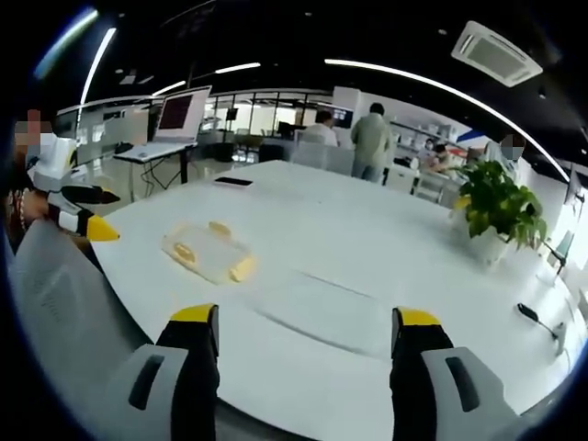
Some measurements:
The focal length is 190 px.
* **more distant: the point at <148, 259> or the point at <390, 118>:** the point at <390, 118>
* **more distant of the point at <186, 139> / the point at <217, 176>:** the point at <217, 176>
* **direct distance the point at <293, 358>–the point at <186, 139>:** 80.3 cm
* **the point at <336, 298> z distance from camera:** 28.0 cm
